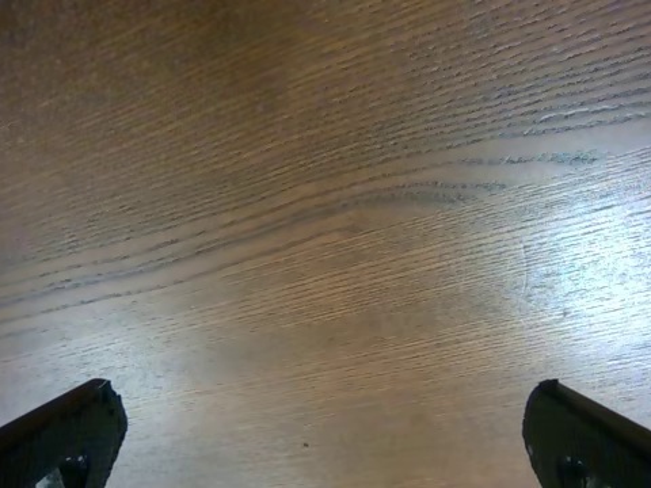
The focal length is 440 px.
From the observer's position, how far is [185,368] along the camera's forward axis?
0.795 ft

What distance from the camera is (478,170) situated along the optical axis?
0.18m

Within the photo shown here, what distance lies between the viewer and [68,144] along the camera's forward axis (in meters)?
0.19

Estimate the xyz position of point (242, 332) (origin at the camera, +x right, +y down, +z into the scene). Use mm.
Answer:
(-43, 46, 227)

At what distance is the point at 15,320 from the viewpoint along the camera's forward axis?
0.24 m

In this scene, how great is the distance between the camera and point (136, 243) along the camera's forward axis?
0.21 metres

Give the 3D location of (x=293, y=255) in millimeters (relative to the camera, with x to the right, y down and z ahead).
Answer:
(-15, 5, 203)

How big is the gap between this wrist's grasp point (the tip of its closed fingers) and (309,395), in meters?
0.16

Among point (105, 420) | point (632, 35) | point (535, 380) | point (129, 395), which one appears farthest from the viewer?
point (129, 395)

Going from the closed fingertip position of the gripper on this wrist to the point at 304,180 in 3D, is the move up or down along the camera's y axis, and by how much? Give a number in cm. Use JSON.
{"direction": "up", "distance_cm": 6.1}

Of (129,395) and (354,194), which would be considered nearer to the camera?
(354,194)

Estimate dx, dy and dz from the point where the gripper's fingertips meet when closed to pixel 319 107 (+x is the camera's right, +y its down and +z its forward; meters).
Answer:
(-0.001, -0.087, 0.076)

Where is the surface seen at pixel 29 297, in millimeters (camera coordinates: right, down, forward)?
(-155, 28, 227)

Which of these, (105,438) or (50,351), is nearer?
(105,438)

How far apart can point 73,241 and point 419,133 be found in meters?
0.17

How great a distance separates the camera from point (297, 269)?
0.676 ft

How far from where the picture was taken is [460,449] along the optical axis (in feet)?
0.84

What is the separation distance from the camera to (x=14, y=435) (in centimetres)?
6.6

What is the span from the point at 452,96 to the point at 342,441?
20.0 centimetres

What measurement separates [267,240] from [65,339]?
13.5 centimetres

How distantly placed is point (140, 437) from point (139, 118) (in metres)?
0.20

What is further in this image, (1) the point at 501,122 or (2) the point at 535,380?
(2) the point at 535,380

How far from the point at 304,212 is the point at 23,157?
0.13m

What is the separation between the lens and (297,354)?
23.1 cm

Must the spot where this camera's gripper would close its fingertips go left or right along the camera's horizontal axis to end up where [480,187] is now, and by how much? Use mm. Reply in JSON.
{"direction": "right", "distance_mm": 65}

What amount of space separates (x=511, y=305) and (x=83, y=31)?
0.703 ft

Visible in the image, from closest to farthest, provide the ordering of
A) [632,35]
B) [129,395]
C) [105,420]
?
[105,420], [632,35], [129,395]
